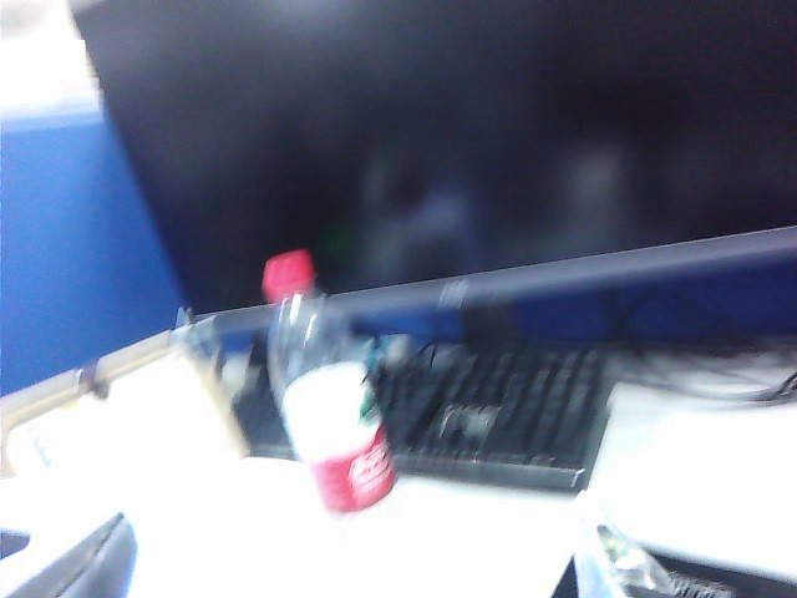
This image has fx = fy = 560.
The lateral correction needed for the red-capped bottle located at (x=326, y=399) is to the left.
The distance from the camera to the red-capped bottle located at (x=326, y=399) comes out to 0.391m.
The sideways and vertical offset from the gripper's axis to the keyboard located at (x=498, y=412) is 0.081m to the right and 0.251m down.
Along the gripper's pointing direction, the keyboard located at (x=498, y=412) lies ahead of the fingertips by 0.296m.
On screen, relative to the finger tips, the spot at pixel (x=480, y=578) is lower.
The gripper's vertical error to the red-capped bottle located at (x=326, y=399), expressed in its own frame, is 0.183m down.
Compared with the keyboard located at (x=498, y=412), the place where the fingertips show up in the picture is lower.
